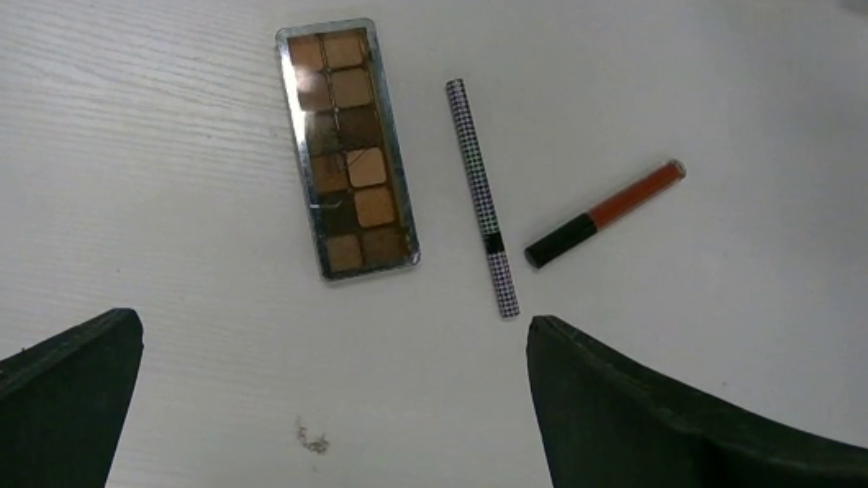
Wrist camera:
<question>If a scanner read this picture from top to bottom, which of the black checked pencil located at (456, 87) or the eyeshadow palette located at (362, 221) would get scanned first?</question>
<answer>the black checked pencil</answer>
<question>If the image were displayed upside down on a monitor, which of the black checked pencil located at (456, 87) or the eyeshadow palette located at (362, 221) would a viewer see further down the screen?</question>
<answer>the black checked pencil</answer>
